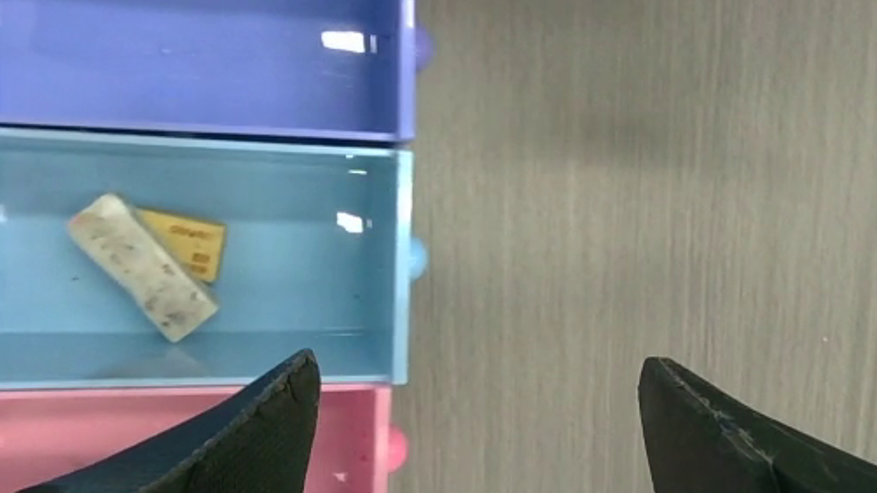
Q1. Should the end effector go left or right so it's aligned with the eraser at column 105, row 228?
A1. Pretty sure it's left.

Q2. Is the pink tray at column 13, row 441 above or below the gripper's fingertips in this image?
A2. In the image, the pink tray at column 13, row 441 is below the gripper's fingertips.

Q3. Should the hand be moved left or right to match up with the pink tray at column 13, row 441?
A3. Left, judging by the image.

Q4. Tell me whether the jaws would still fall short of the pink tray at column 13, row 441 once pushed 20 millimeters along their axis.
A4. Yes.

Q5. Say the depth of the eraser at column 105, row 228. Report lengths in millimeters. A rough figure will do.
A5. 231 millimeters from the camera.

